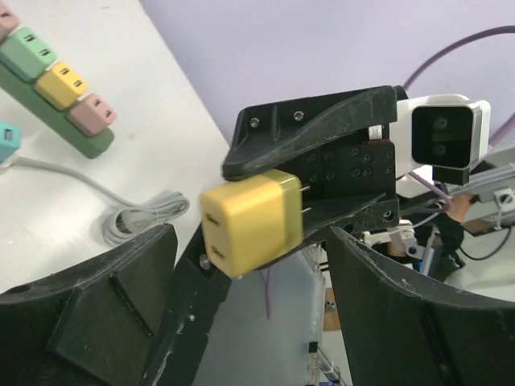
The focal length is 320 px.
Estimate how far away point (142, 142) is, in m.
0.56
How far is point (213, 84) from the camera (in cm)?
78.0
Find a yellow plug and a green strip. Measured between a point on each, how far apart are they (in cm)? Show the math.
Yellow plug: at (251, 215), depth ≈ 14.2 cm
Green strip: at (92, 146), depth ≈ 43.4 cm
Offset across the image ≈ 24.3 cm
Depth offset = 43.4 - 14.2 = 29.2 cm
Distance = √(offset across the image² + depth offset²) = √(24.3² + 29.2²) = 38.0 cm
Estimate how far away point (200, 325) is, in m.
0.54
